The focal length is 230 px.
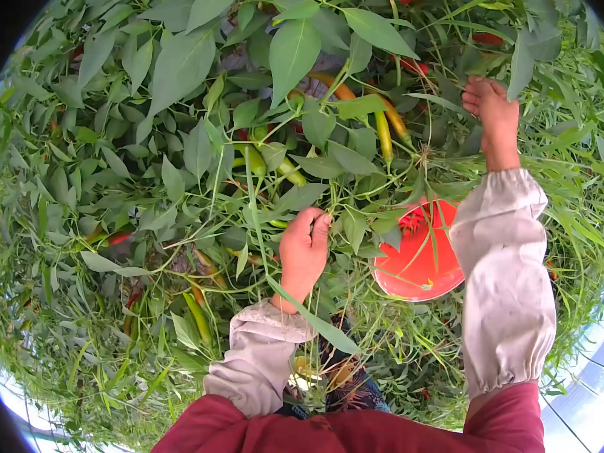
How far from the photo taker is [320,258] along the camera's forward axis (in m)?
0.333

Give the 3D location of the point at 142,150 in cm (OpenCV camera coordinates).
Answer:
(-25.8, -12.3, 29.5)

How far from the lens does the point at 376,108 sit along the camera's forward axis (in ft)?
0.975

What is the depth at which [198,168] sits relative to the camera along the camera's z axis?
10.10 inches

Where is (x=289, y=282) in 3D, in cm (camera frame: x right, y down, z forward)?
(-1.9, 8.4, 34.2)

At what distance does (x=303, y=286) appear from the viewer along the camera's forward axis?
1.091ft

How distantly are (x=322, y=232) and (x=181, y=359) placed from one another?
1.181 ft

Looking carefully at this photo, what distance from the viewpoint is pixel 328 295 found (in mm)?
375

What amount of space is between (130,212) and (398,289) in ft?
2.242

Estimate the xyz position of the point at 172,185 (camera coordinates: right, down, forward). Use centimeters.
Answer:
(-15.4, -4.9, 24.2)

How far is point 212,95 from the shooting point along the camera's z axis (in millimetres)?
244

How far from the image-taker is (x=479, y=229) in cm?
21.5

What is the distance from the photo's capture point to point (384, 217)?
0.970ft

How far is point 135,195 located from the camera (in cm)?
35.2

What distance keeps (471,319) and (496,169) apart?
0.182 m
